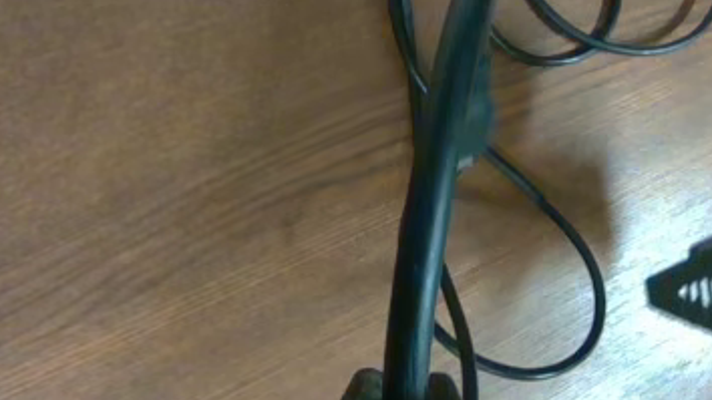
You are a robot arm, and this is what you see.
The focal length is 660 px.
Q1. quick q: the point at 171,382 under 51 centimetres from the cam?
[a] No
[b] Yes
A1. [b] Yes

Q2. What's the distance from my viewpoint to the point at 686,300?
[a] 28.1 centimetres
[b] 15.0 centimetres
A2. [a] 28.1 centimetres

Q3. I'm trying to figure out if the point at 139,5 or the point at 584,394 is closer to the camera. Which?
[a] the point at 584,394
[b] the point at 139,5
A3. [b] the point at 139,5

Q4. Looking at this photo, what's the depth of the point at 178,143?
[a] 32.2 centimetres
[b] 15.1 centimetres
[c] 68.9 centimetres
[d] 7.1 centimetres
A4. [a] 32.2 centimetres

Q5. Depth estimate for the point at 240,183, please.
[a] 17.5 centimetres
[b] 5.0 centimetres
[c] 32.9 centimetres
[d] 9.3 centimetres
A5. [c] 32.9 centimetres

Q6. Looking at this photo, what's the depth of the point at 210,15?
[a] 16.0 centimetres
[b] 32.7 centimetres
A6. [b] 32.7 centimetres

